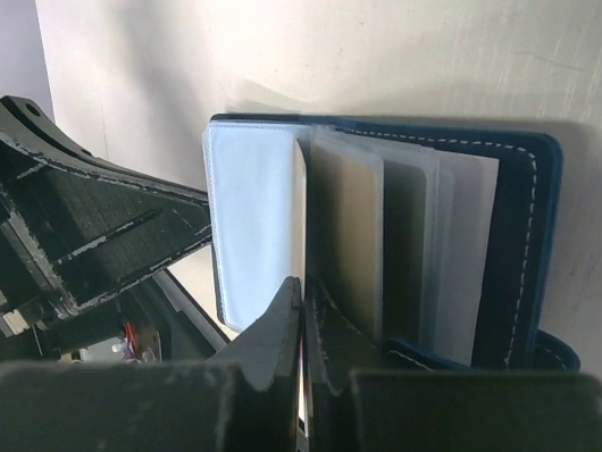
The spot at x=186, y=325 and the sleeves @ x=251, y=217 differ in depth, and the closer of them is the sleeves @ x=251, y=217.
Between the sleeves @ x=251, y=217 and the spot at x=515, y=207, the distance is 4.2 in.
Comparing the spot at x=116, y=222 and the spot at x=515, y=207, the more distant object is the spot at x=116, y=222.
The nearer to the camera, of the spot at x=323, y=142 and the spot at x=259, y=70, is the spot at x=323, y=142.
